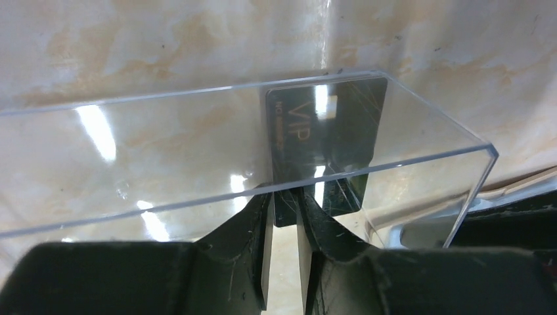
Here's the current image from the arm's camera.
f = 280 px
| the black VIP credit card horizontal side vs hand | Right. |
